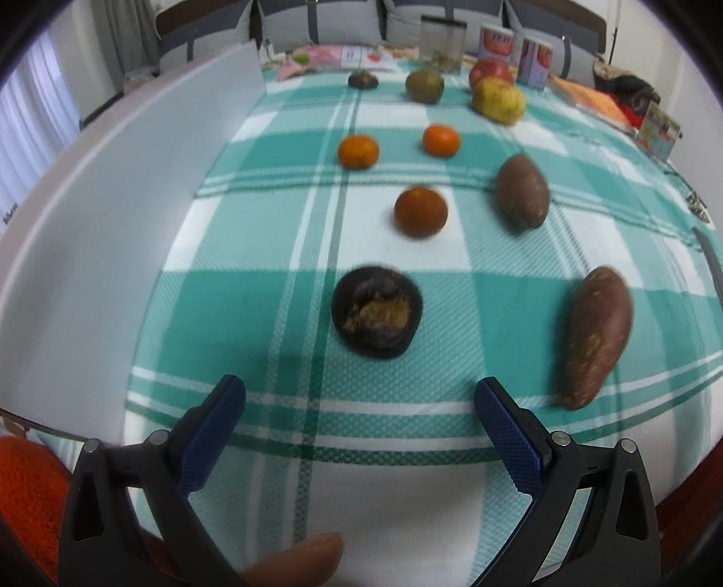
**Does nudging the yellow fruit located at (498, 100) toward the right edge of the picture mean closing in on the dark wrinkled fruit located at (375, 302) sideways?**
no

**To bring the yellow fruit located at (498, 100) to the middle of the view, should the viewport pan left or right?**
right

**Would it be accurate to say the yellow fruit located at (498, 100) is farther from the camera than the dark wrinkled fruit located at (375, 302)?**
yes

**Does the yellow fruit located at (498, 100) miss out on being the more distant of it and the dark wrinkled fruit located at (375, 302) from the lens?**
no

